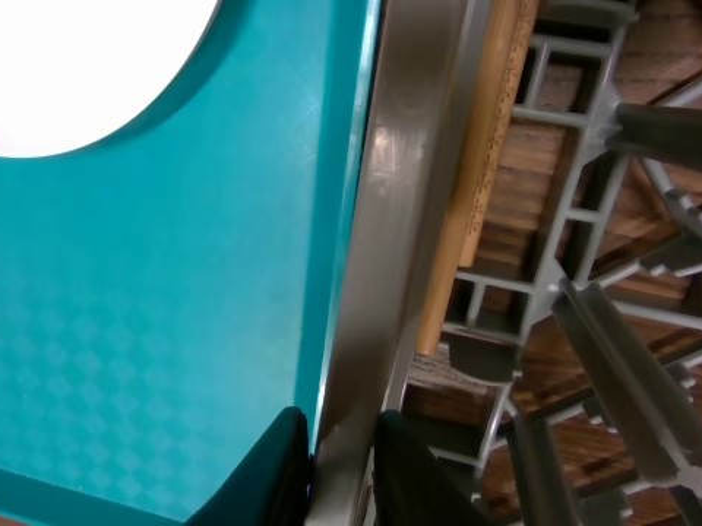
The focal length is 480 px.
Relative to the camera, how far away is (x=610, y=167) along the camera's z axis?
0.456 ft

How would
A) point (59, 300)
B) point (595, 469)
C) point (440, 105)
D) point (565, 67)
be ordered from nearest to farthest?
point (440, 105)
point (565, 67)
point (595, 469)
point (59, 300)

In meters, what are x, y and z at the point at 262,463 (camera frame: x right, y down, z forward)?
(-0.013, 0.030, 0.070)

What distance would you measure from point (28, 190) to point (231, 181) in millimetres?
92

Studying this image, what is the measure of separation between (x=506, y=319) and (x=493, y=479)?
0.243ft

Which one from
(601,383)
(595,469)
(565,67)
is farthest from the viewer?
(595,469)

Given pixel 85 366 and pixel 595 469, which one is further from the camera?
pixel 85 366

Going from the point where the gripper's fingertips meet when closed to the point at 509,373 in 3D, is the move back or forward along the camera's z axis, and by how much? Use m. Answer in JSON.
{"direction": "forward", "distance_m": 0.057}

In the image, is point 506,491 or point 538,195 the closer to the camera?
point 538,195

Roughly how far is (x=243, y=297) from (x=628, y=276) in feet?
0.452

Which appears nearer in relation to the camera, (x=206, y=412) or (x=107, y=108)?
(x=107, y=108)

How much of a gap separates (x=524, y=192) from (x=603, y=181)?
0.078 ft

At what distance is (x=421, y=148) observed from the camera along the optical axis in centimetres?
6.7

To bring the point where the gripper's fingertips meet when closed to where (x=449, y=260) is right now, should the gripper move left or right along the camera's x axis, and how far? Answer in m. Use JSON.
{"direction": "right", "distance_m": 0.032}

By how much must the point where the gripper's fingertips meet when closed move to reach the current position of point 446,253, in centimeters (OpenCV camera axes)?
(3.1, -3.7, 4.5)

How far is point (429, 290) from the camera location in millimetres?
144

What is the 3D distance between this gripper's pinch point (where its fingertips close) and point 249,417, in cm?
12.5

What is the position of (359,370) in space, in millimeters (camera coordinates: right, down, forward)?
(1, 18, 78)

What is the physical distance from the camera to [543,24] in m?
0.133

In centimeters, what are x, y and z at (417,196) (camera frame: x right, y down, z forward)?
(1.0, -1.0, 6.9)

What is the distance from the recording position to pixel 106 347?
0.693ft

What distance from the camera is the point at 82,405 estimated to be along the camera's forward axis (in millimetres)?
226

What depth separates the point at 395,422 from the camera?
84 mm

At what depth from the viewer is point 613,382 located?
0.341 ft

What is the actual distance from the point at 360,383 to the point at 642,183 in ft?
0.397

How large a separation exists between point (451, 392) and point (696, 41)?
138 mm

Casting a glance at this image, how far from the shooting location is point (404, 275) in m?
0.072
